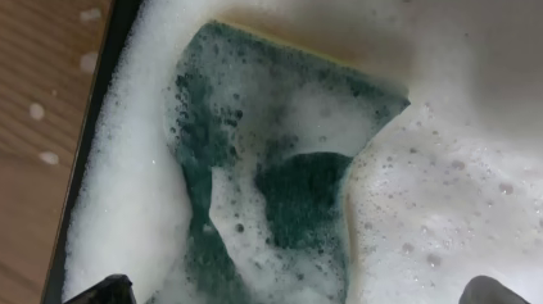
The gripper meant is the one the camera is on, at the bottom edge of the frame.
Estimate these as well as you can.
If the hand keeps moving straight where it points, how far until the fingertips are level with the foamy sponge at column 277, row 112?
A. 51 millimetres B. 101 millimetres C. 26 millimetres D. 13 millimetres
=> A
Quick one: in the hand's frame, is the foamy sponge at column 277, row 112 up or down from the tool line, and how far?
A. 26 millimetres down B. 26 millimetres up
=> B
